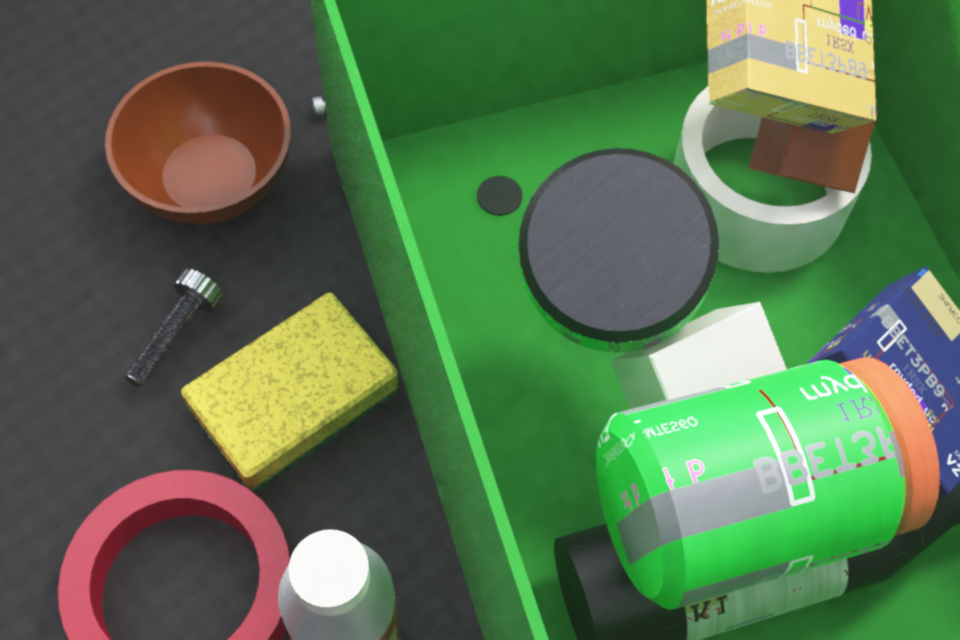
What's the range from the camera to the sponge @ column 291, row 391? 63.8 cm.
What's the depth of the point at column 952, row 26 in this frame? 64.2 cm.
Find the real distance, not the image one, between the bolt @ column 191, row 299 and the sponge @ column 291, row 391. 7.8 cm.
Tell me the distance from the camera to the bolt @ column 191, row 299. 67.0 cm.
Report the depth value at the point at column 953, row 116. 66.2 cm.
